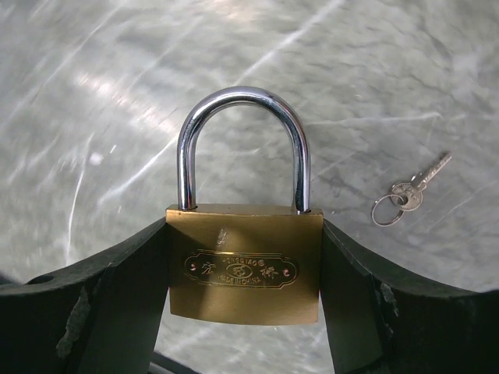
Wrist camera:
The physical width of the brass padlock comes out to 6 centimetres.
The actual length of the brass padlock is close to 10 centimetres.
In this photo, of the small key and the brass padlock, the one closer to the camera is the brass padlock.
